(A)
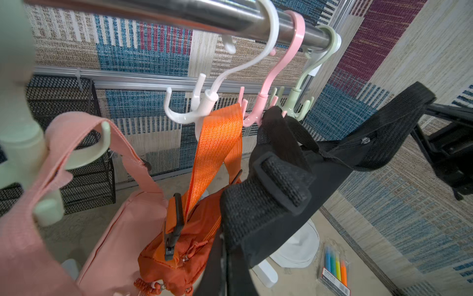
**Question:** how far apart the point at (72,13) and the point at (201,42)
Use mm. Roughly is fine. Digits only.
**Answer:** 261

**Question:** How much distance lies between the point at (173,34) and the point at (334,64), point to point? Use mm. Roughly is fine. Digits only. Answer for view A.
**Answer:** 636

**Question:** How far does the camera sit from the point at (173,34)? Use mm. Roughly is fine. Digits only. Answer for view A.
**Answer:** 402

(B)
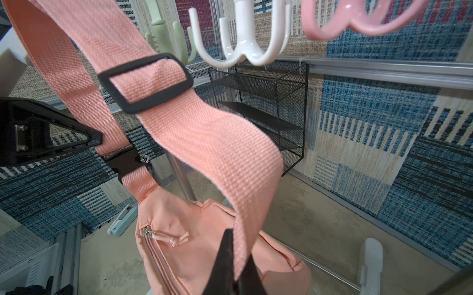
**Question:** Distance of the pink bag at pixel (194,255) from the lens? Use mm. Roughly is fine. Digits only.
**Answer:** 227

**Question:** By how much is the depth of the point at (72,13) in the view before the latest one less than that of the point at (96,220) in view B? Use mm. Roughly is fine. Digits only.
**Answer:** 352

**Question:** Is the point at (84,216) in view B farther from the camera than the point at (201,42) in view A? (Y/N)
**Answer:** Y.

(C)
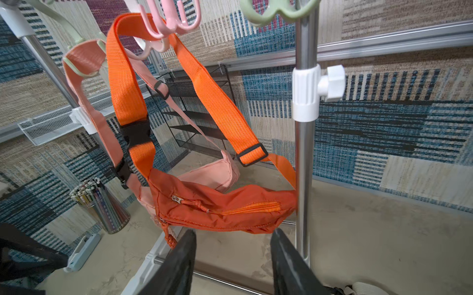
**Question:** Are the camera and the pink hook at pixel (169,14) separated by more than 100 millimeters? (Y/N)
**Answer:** Y.

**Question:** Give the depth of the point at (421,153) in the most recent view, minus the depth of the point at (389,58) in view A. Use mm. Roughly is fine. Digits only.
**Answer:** -126

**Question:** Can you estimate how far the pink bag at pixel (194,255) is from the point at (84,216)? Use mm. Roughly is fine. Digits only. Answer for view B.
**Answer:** 653

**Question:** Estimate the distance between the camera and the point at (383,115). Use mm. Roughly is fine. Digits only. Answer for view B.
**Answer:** 387

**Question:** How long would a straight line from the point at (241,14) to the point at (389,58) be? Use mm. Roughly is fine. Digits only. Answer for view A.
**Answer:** 696

